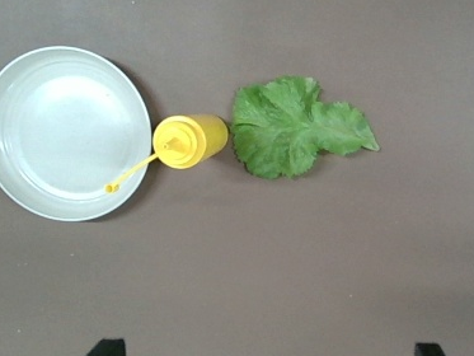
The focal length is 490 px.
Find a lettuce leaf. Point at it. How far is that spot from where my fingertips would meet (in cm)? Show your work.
Where the fingertips would meet: at (274, 354), depth ≈ 16.4 cm
Lettuce leaf: at (282, 127), depth ≈ 56.5 cm
Ahead = object depth − fingertip depth = 56.5 − 16.4 = 40.1 cm
Right of the fingertips ≈ -1.7 cm
Down from the fingertips ≈ -11.4 cm
Distance = √(ahead² + right² + down²) = √(40.1² + (-1.7)² + (-11.4)²) = 41.7 cm
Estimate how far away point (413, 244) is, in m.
0.59
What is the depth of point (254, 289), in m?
0.60
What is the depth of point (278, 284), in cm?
59.8
